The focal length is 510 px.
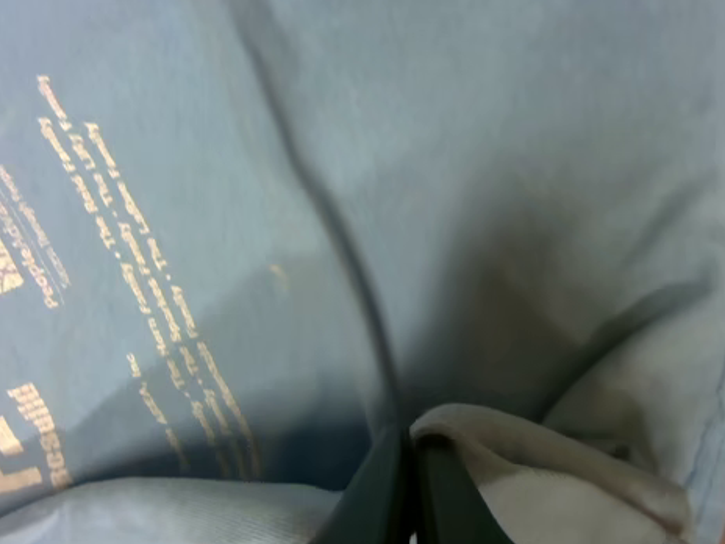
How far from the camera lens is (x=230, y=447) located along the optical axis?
0.223 meters

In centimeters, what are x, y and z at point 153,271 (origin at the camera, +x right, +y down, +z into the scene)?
(-8.3, 0.0, 21.1)

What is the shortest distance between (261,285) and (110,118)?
0.084 metres

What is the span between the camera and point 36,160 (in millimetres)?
211

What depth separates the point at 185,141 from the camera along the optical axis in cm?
19.4

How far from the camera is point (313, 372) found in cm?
20.4

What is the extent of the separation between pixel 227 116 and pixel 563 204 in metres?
0.123

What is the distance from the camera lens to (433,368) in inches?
7.49

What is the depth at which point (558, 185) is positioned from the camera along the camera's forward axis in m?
0.164

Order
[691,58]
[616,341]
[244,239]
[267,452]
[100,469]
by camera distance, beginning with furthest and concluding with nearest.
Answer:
[100,469] → [267,452] → [244,239] → [616,341] → [691,58]

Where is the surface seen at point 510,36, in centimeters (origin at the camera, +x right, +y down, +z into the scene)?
(4.7, -7.5, 15.7)

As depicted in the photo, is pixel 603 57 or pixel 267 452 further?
pixel 267 452

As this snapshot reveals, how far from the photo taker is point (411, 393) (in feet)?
0.639

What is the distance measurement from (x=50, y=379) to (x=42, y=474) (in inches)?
2.04

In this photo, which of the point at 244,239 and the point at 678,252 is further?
the point at 244,239

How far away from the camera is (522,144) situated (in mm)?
164

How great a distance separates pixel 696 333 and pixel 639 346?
19 millimetres

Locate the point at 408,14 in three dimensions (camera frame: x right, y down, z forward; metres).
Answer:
(0.015, -0.084, 0.163)

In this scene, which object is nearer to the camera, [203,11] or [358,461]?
[203,11]

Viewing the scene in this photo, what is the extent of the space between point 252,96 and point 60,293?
0.120 meters

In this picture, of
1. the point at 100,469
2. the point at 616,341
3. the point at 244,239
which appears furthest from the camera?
the point at 100,469

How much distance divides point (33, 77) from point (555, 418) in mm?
233

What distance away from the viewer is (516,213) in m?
0.169
